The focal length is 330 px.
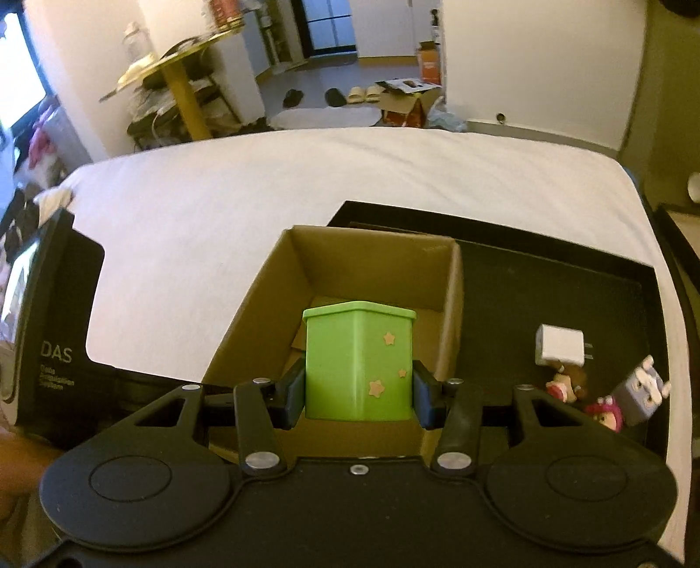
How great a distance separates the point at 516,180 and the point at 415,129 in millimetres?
230

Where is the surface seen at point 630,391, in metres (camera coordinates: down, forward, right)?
(0.091, 0.203, 0.239)

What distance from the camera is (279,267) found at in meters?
0.28

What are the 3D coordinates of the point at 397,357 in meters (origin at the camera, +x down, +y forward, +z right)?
(0.025, 0.118, 0.014)

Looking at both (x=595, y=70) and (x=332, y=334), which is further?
(x=595, y=70)

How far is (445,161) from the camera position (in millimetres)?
487

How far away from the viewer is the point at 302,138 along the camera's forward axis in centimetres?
60.6

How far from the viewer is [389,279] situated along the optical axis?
0.30 meters

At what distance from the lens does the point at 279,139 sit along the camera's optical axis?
2.046 ft

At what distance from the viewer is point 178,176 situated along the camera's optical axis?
2.024 feet

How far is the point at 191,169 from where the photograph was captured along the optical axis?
2.044 ft

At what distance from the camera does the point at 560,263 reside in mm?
337

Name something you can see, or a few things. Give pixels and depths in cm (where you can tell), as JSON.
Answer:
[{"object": "open carton", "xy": [453, 306], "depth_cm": 22.0}, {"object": "grey cube toy", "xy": [641, 391]}, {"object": "black tray", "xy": [568, 284], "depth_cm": 31.9}, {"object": "green box", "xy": [359, 362], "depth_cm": 11.1}, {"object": "white charger", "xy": [559, 351], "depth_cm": 25.6}, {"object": "white bed", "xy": [262, 184], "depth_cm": 52.4}]

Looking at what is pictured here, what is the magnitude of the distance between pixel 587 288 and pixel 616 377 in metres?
0.11

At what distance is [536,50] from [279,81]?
6.831ft

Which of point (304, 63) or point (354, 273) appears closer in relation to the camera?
point (354, 273)

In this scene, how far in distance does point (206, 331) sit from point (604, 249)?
0.51 meters
